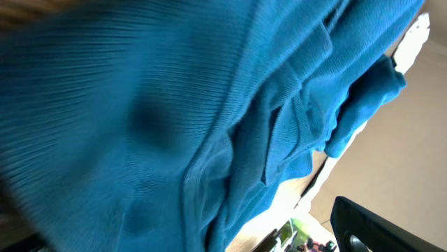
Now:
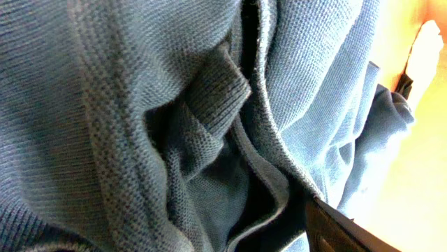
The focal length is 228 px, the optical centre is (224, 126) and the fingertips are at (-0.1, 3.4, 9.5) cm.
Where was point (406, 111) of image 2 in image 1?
[401, 78]
